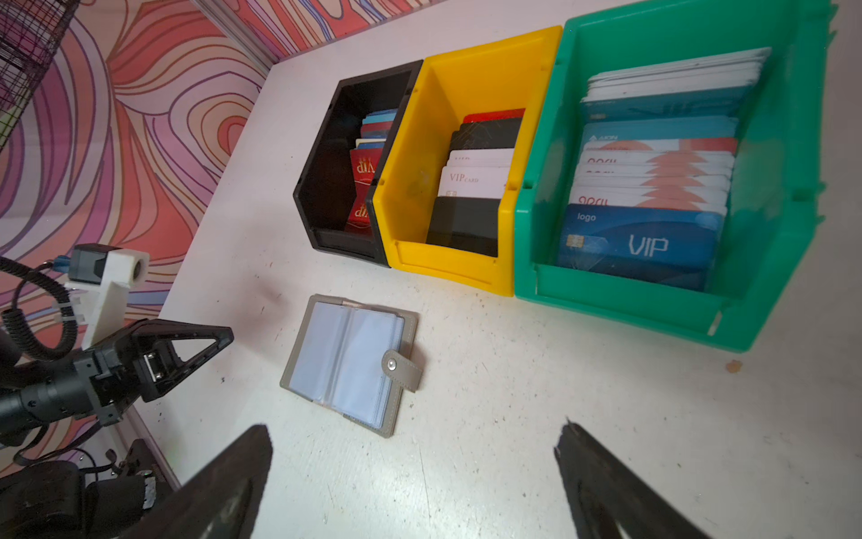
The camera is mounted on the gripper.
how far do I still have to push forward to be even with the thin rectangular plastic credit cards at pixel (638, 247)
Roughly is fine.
about 13cm
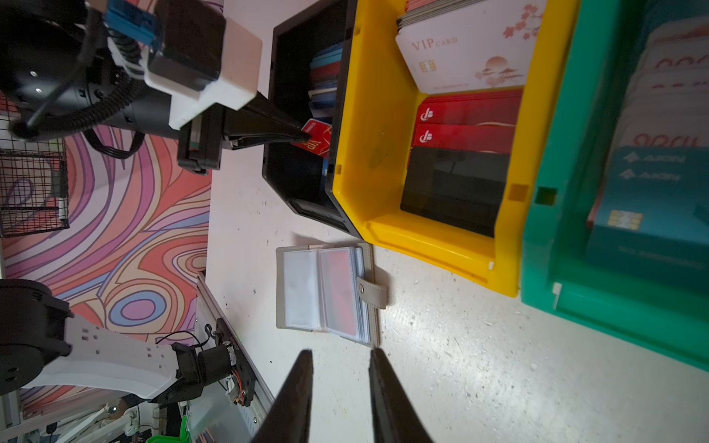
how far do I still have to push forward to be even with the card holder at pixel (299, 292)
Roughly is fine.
about 20cm
